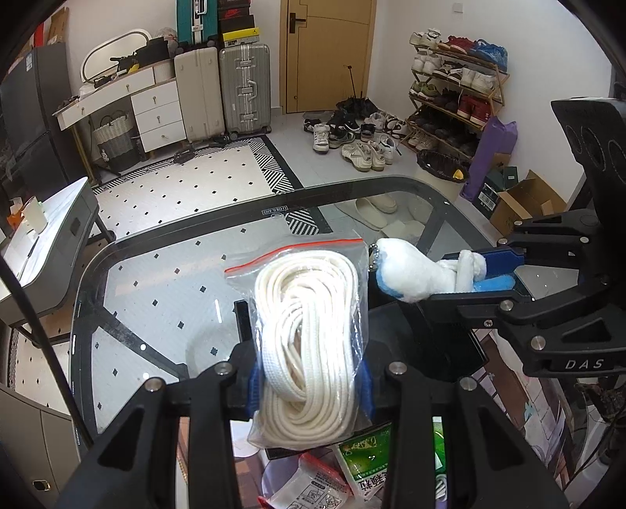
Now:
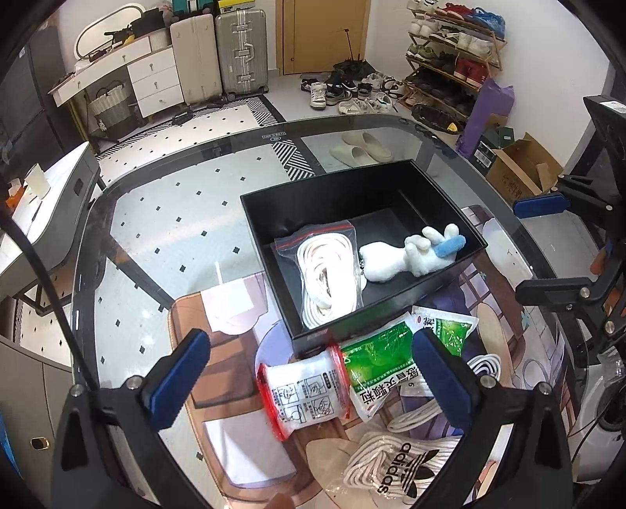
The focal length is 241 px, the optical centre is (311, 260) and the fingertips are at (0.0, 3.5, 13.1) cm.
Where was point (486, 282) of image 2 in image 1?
[493, 382]
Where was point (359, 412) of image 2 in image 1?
[357, 495]
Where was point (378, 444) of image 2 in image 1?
out of view
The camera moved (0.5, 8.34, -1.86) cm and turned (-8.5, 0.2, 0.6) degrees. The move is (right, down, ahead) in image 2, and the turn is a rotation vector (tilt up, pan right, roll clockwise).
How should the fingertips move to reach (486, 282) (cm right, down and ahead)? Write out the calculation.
In image 1: (493, 382)
Lens distortion: too large to triangulate
Depth by eye ≈ 22.8 cm
Right of the camera ≈ 20.6 cm
Down from the camera ≈ 2.6 cm
From the fingertips = (right, down, depth) − fingertips = (20.6, 2.6, 22.8) − (0.0, 3.5, 13.1) = (20.6, -0.9, 9.7) cm
Between the fingers? no
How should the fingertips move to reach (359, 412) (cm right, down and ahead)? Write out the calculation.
In image 1: (357, 495)
Lens distortion: too large to triangulate
Depth by eye ≈ 15.1 cm
Right of the camera ≈ 3.6 cm
Down from the camera ≈ 11.3 cm
From the fingertips = (right, down, depth) − fingertips = (3.6, 11.3, 15.1) − (0.0, 3.5, 13.1) = (3.6, 7.8, 2.0) cm
Between the fingers? no
